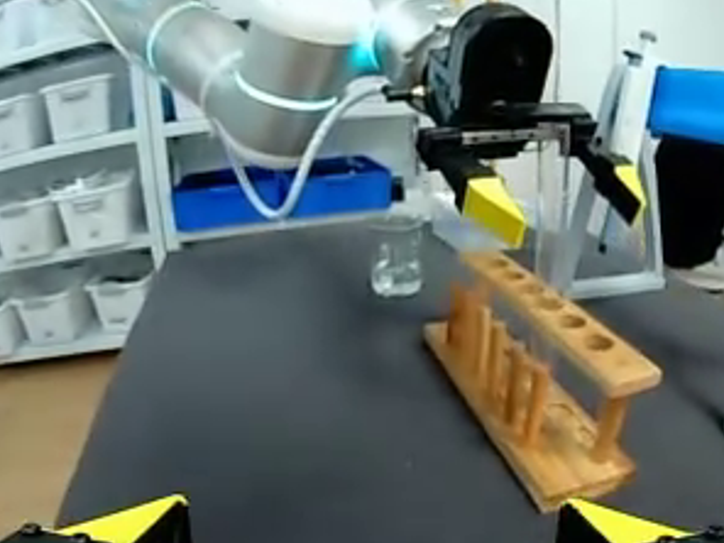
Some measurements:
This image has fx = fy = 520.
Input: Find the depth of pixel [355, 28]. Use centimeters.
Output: Somewhere near 42.0 cm.
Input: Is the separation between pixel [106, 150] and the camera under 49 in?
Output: No.
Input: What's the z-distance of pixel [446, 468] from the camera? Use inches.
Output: That's 12.2 in.
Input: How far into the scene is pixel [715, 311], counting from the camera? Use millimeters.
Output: Maybe 501 mm.
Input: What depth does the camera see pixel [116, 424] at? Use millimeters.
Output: Maybe 372 mm.
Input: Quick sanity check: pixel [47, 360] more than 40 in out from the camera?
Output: Yes.
